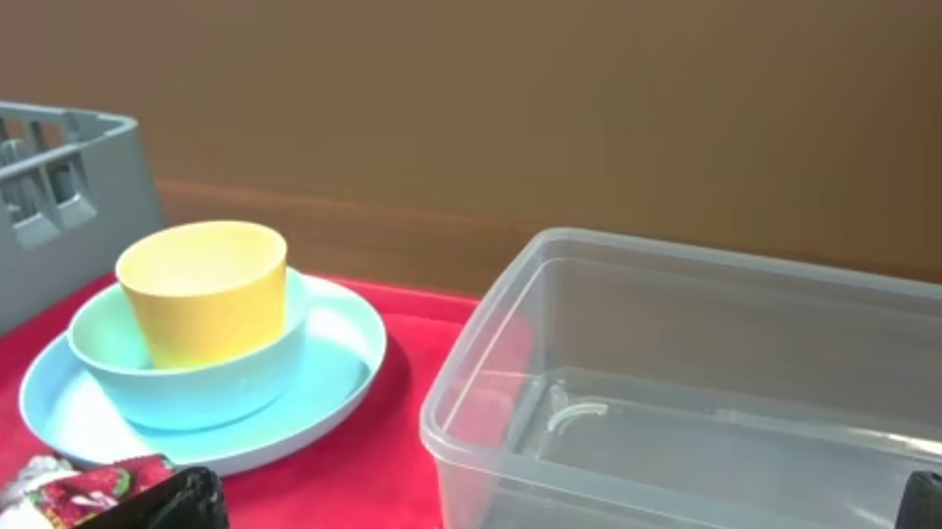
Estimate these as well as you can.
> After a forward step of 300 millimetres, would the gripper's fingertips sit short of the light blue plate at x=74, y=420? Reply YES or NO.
NO
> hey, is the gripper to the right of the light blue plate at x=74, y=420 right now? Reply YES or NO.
YES
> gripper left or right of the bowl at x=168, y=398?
right
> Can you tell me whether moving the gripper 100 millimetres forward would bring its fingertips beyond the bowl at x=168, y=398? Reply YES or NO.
NO
